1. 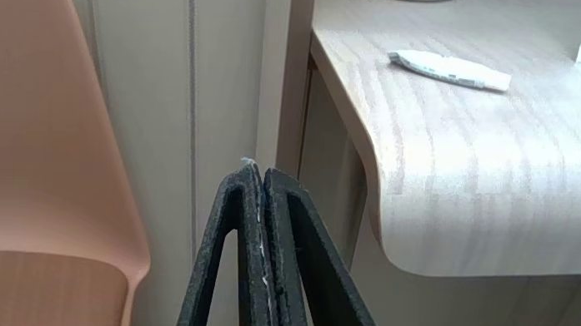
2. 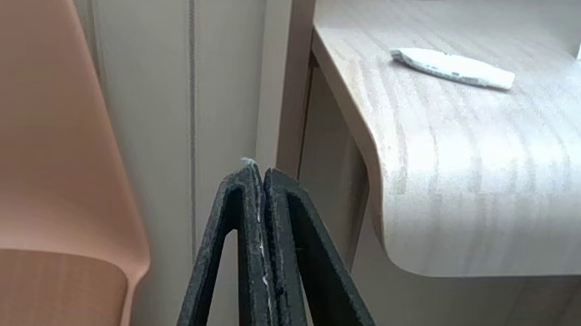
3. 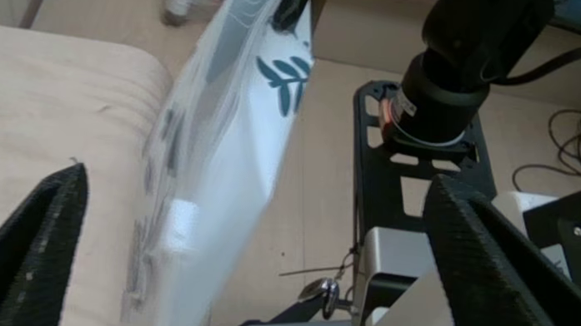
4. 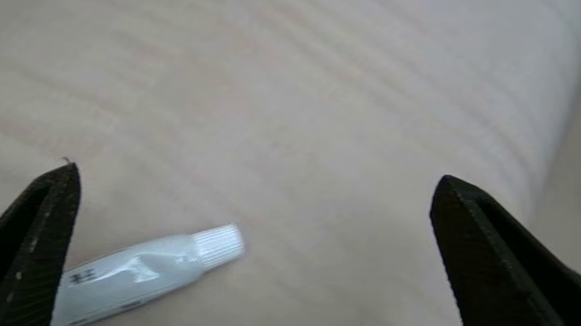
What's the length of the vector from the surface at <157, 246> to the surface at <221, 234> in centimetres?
1.7 centimetres
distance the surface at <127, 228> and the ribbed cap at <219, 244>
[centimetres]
2.5 centimetres
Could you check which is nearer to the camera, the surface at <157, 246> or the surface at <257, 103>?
The surface at <157, 246>
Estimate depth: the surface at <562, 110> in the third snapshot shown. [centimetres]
174.7 centimetres
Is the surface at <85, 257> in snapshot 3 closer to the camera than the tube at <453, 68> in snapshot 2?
Yes
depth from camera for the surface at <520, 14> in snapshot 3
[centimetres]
49.9 centimetres
